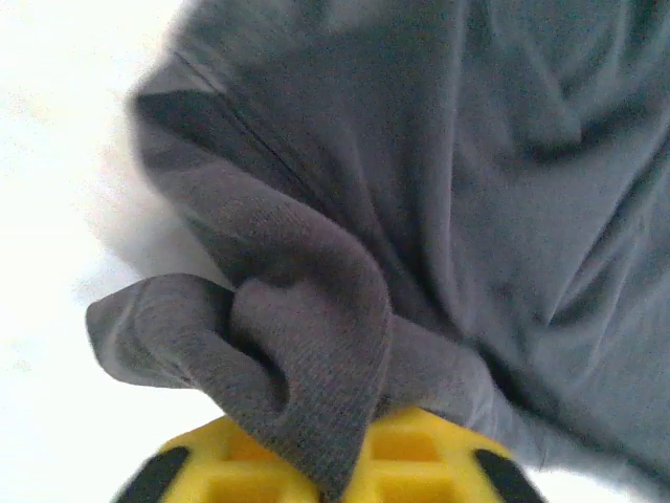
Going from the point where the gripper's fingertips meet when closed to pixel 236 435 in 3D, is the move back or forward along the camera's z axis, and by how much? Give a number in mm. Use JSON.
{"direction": "back", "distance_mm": 25}

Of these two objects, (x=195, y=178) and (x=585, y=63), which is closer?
(x=195, y=178)

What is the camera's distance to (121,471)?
0.152m

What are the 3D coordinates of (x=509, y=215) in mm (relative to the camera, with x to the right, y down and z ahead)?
(85, -19, 192)

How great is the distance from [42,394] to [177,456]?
0.106m

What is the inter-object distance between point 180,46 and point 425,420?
0.443 ft

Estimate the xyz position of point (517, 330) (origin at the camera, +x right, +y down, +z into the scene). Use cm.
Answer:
(9.6, 3.8, 20.8)

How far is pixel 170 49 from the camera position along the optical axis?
0.442ft

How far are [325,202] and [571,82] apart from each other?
136 millimetres

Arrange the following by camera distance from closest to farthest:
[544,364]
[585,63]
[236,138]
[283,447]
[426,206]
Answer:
[283,447] < [236,138] < [426,206] < [585,63] < [544,364]

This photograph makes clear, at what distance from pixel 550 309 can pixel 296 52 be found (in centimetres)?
17.3

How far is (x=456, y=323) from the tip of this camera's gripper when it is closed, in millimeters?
111

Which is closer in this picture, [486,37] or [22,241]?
[22,241]

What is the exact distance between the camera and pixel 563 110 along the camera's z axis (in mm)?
193

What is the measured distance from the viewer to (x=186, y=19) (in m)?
0.135

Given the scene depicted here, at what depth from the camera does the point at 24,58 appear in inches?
4.70

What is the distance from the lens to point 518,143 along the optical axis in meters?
0.191

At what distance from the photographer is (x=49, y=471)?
142mm

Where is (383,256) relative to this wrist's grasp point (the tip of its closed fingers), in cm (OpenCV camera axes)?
(2.2, -3.4, 7.7)

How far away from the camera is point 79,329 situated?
0.453 feet

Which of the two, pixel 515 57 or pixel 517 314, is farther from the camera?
pixel 517 314

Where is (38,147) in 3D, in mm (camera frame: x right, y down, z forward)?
(-89, -33, 124)

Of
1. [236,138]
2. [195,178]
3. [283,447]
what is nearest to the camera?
[283,447]

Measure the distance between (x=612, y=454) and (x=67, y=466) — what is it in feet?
1.009

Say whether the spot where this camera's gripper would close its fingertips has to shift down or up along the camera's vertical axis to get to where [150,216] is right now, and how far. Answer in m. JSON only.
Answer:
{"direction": "up", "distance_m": 0.048}

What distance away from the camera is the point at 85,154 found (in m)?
0.130

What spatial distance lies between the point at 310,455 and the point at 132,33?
0.135 metres
